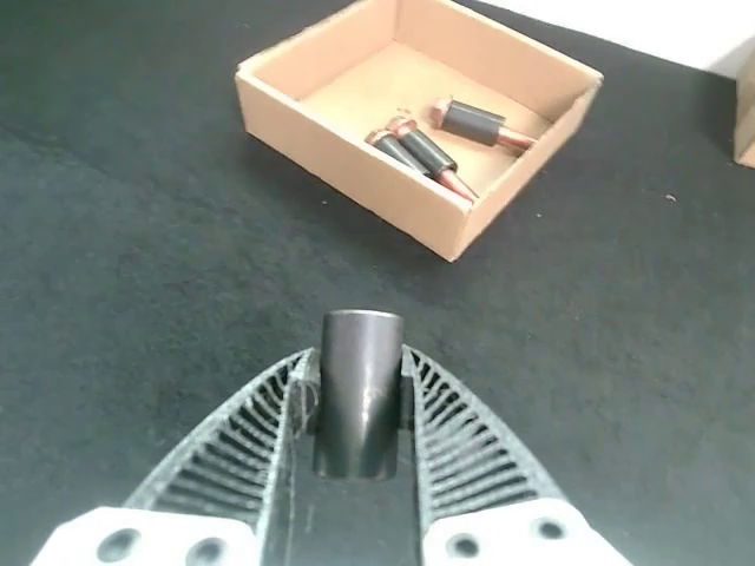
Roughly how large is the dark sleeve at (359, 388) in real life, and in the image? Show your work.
Actual span ≈ 3.7 cm
Edge pixels: (354, 478), (365, 311)
Span in pixels = √((365 - 354)² + (478 - 311)²) = 167 px
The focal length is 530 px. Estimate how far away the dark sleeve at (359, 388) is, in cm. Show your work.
Depth = focal length · actual span / span in pixels = 530 · 3.7 / 167 = 11.7 cm
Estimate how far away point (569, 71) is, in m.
0.346
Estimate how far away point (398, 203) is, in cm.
29.4
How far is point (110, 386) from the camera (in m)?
0.240
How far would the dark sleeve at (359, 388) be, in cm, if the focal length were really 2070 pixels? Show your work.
Depth = focal length · actual span / span in pixels = 2070 · 3.7 / 167 = 45.9 cm
